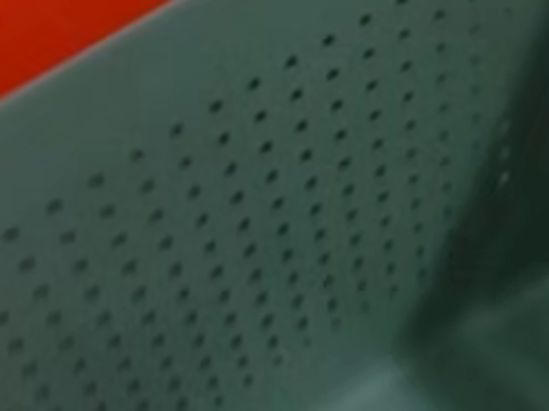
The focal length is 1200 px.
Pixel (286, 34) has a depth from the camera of 26.0cm.
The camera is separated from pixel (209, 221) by 27.8cm.
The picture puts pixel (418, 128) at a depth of 30.5cm.
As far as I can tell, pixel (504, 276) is 37.4cm from the camera.
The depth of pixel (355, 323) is 34.5cm.
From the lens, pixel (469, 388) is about 36.1cm away.
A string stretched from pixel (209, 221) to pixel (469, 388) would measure 12.3cm.
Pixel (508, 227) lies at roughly 36.0cm from the camera.
